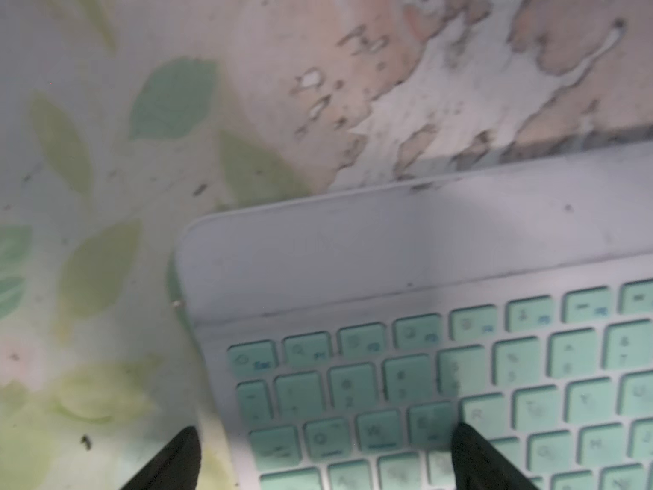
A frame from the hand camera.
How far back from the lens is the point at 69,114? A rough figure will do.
about 8 centimetres
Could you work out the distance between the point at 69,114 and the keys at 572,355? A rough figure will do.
about 16 centimetres
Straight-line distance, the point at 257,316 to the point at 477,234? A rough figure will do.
about 7 centimetres
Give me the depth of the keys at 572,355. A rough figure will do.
about 9 centimetres
